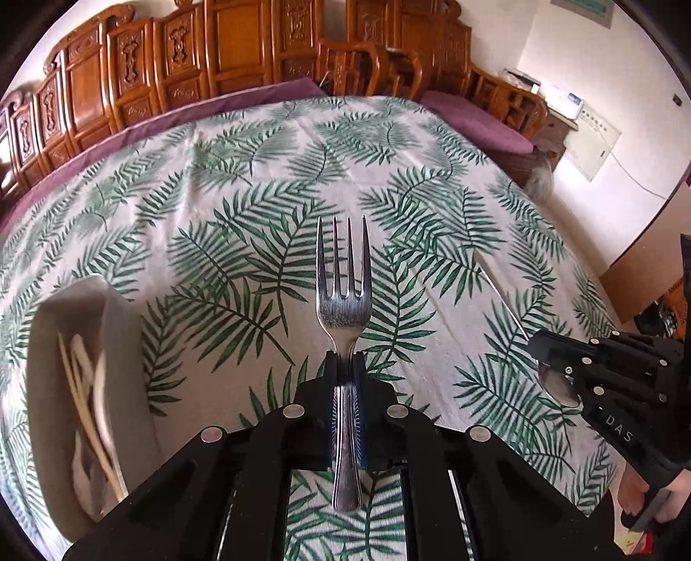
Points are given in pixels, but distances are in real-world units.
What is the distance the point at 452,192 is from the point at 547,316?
19.4cm

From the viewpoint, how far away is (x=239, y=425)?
0.504 feet

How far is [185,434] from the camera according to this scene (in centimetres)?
14.3

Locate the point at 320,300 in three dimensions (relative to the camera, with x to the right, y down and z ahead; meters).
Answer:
(-0.013, 0.003, 0.138)

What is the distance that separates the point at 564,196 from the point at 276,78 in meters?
1.716

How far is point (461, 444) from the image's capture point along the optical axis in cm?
6.6

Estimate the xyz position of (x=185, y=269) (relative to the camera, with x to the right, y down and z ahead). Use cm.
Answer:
(-14.5, -2.2, 21.0)

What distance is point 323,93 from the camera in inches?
28.86

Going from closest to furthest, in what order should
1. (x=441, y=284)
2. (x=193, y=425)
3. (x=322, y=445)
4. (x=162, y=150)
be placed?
(x=322, y=445)
(x=193, y=425)
(x=441, y=284)
(x=162, y=150)

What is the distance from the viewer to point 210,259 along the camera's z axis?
8.60 inches

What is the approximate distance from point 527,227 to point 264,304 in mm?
348

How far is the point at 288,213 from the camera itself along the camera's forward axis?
0.255 m

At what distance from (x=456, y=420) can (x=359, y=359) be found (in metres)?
0.113

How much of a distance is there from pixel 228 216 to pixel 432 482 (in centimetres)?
27.3

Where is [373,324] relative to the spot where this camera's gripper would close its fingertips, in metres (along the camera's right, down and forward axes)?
(0.022, -0.011, 0.073)

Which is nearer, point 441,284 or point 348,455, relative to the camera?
point 348,455

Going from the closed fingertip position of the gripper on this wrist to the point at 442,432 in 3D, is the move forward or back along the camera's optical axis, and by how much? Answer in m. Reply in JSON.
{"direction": "back", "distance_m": 0.057}

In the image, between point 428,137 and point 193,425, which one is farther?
point 428,137

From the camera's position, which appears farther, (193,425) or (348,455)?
(193,425)

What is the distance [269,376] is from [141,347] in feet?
0.378

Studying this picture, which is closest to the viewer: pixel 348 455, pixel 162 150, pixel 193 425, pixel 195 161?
pixel 348 455

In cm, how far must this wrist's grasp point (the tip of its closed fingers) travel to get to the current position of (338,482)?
6.2

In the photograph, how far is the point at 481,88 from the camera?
90.9 cm

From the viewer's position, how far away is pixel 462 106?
849 millimetres

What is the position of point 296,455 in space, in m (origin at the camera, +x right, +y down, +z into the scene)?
(-0.014, 0.048, 0.067)

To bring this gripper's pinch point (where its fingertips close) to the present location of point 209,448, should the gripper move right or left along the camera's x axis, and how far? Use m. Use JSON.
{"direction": "left", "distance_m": 0.039}

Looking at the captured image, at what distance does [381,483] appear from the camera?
143 millimetres
